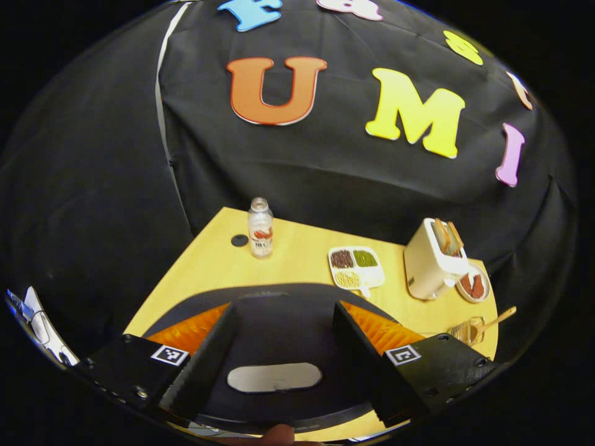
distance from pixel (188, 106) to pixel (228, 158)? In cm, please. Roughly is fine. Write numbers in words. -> Twenty-nine centimetres
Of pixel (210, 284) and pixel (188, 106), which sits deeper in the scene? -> Pixel (188, 106)
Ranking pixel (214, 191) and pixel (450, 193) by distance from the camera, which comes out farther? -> Pixel (214, 191)
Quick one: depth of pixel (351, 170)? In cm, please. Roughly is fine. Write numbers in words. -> Fifty-eight centimetres
